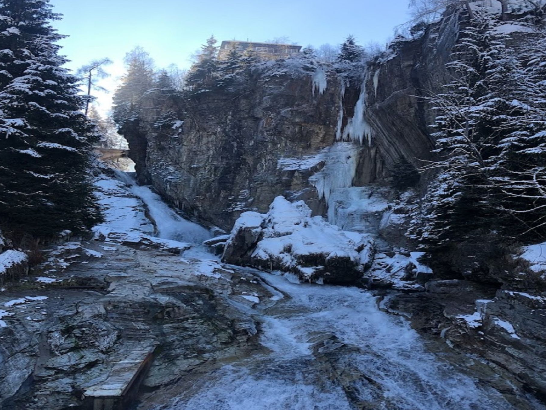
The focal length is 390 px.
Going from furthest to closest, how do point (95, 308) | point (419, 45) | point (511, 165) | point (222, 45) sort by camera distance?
point (222, 45) → point (419, 45) → point (511, 165) → point (95, 308)

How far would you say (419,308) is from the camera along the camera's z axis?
12393 mm

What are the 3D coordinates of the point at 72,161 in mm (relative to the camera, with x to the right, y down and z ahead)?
(-7611, -1642, 14520)

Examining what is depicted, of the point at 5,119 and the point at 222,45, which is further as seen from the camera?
the point at 222,45

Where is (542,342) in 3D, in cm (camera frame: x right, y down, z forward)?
(560, 286, 819)

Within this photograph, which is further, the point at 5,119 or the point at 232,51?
the point at 232,51

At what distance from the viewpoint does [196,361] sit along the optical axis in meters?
8.49

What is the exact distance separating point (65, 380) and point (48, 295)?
12.2 ft

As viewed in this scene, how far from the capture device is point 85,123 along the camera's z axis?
49.2 feet

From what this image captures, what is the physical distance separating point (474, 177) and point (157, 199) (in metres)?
22.9

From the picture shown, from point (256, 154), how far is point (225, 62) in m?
8.04

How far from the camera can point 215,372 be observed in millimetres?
8123

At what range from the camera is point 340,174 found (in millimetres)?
25812

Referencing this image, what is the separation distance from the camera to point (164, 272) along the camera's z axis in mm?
14297

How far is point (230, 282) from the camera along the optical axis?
47.6 feet

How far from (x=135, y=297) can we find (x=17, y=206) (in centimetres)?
567

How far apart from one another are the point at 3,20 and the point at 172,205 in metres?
16.6

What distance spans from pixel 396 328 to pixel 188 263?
9.09m

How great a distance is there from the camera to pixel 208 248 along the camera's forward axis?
22968mm

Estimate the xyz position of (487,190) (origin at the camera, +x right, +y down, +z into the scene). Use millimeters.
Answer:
(6667, -446, 12281)

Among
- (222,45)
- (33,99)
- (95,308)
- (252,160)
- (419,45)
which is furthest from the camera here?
(222,45)

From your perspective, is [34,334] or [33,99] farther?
[33,99]

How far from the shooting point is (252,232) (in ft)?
65.2
